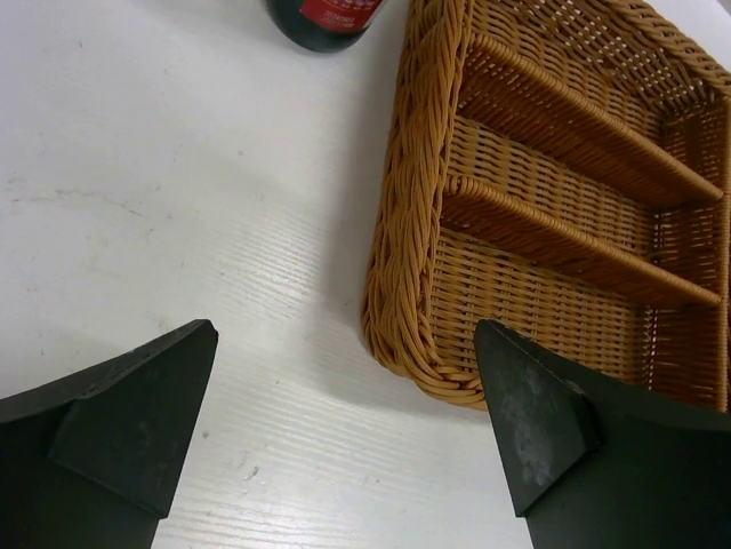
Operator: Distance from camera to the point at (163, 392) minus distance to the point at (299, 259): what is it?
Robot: About -5.3 inches.
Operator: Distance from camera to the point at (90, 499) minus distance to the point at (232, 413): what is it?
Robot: About -5.5 inches.
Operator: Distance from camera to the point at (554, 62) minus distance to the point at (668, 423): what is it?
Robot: About 11.0 inches.
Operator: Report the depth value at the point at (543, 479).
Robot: About 3.8 inches.
